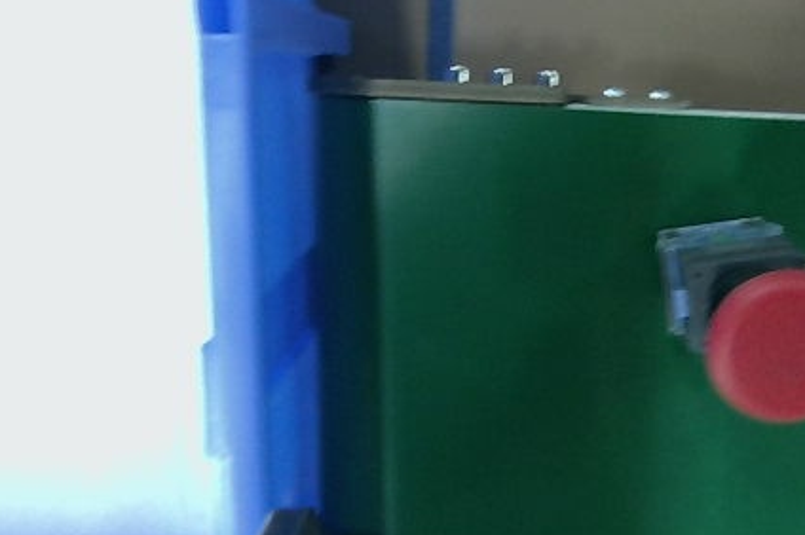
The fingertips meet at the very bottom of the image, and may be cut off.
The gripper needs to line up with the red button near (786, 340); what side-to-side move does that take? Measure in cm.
right: 5.8 centimetres
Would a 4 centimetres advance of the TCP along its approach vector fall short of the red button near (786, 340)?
yes
